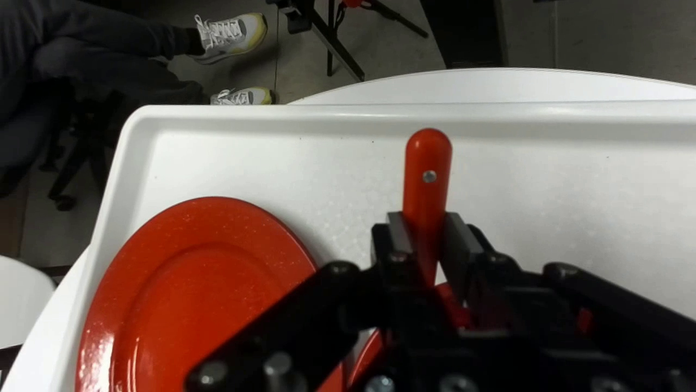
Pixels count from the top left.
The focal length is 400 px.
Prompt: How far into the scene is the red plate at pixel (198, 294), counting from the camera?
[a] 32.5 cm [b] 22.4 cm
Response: [a]

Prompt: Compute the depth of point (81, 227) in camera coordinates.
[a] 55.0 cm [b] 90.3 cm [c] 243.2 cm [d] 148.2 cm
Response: [d]

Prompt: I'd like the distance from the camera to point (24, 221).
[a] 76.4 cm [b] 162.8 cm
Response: [b]

